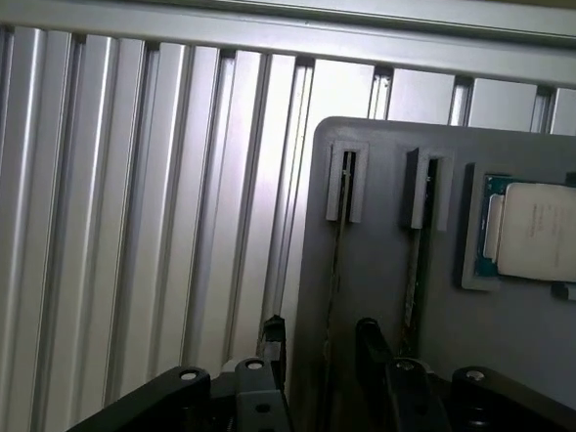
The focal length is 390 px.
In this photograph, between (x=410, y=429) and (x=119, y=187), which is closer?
(x=410, y=429)

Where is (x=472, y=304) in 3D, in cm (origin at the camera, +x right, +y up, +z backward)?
(8.8, -4.2, -18.2)

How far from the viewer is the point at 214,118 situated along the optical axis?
0.199 m

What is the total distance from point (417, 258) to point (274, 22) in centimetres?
13.8

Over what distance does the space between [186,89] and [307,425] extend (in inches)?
7.13

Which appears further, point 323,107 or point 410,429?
point 323,107

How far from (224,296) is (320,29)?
0.471 feet

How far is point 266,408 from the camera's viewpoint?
0.279ft

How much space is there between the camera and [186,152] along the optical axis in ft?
0.653

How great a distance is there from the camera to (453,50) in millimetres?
188

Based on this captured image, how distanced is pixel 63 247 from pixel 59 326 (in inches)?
1.67

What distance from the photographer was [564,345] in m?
0.180

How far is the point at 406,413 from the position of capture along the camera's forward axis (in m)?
0.080

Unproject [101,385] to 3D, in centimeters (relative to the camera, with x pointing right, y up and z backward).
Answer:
(-10.0, -9.1, -20.3)

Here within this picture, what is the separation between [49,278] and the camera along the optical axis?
20.5cm

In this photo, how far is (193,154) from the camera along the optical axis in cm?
19.9

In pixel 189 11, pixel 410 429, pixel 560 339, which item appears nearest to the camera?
pixel 410 429

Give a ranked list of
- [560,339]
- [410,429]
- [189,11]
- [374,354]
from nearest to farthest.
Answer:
[410,429]
[374,354]
[560,339]
[189,11]

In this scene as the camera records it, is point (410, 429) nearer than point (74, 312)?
Yes

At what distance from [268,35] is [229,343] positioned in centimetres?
15.9

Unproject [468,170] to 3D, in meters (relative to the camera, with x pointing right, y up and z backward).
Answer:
(0.085, 0.021, -0.180)

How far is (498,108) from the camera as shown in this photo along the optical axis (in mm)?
186

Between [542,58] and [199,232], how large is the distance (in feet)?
0.625
